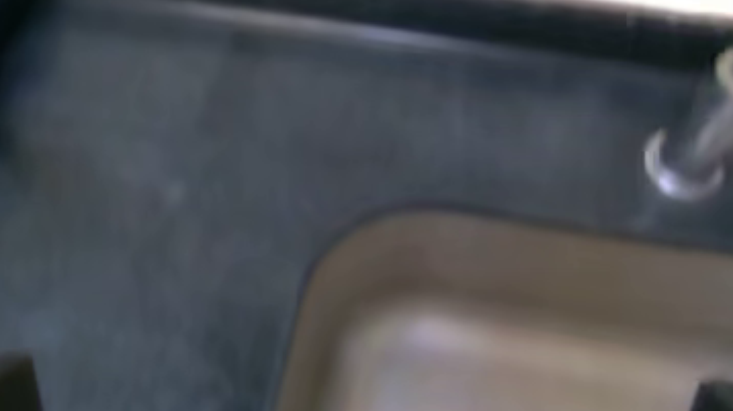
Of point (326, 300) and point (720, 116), point (720, 116) is higher.
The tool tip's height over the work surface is 0.271m.
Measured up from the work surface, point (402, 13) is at 0.022m.
